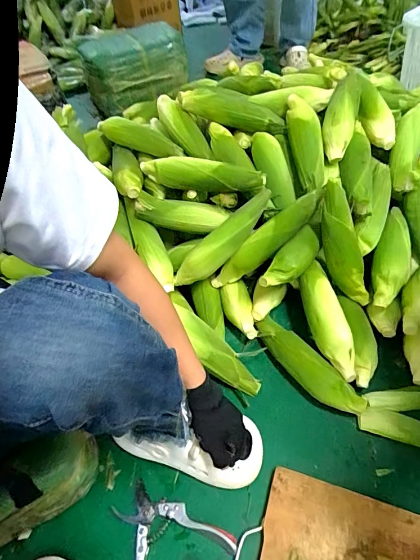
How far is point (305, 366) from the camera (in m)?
0.649
